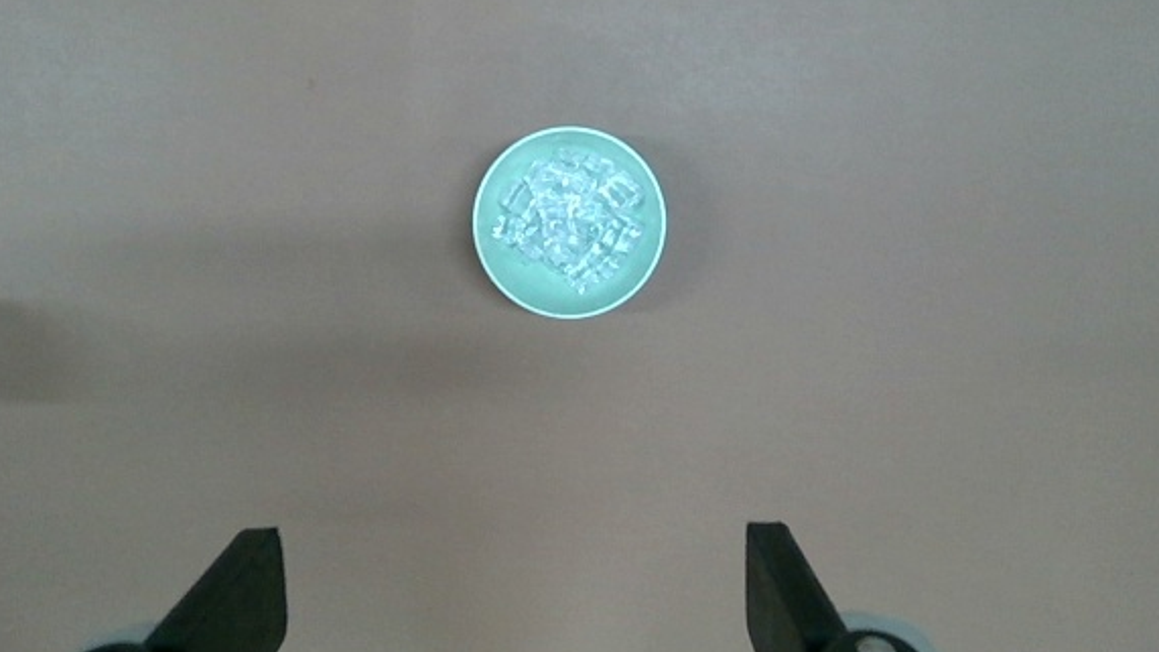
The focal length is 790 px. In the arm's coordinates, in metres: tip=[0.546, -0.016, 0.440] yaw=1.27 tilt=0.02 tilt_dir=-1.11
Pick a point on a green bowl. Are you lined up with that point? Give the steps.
Green bowl: pixel (532, 285)
Where the gripper would land: (556, 258)
Error right in the image: about -0.017 m
Error up in the image: about -0.019 m
Image right, in the arm's axes = (cos(yaw), sin(yaw)) = (cos(1.27), sin(1.27)) = (0.296, 0.955)
Image up, in the arm's axes = (-sin(yaw), cos(yaw)) = (-0.955, 0.296)
Move = error right * image right + error up * image up = -0.017 * (0.296, 0.955) + (-0.019) * (-0.955, 0.296) = (0.013, -0.022) m
Target = tip + move = (0.546, -0.016) + (0.013, -0.022) = (0.559, -0.038) m
Distance to move = sqrt(0.013^2 + (-0.022)^2) = 0.026 m
Lined up (within 0.02 m)? 0.026 >= 0.02, so no
